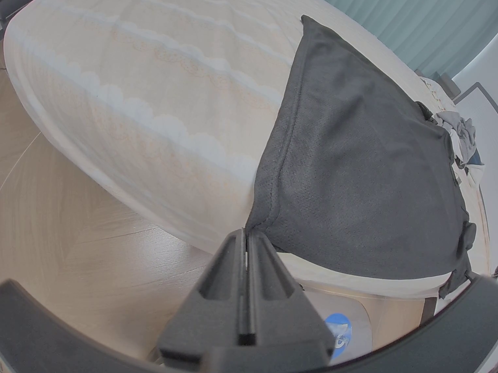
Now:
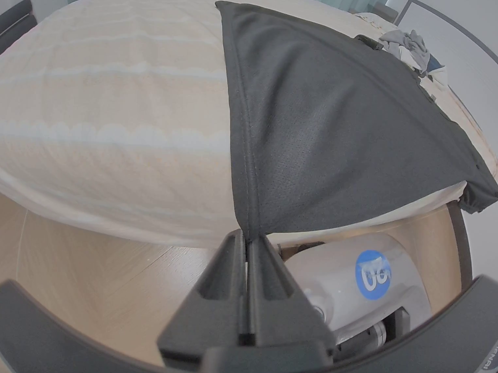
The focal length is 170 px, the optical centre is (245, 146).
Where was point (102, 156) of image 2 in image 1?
[150, 145]
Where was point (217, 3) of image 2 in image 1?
[303, 17]
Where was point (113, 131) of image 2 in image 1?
[171, 125]
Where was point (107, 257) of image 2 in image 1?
[97, 207]
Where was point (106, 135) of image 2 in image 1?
[162, 126]
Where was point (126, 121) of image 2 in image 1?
[189, 120]
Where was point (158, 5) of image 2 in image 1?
out of view
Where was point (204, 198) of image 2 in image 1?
[232, 225]
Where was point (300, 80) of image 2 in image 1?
[363, 144]
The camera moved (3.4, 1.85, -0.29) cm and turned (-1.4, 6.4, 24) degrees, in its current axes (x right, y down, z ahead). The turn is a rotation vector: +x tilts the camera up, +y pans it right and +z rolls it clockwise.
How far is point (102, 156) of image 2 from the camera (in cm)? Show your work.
In image 1: (150, 145)
Lens distortion: too large to triangulate
Estimated depth ≈ 10.5 cm
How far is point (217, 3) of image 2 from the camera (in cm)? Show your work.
In image 1: (303, 17)
Lens distortion: too large to triangulate
Estimated depth ≈ 30.0 cm
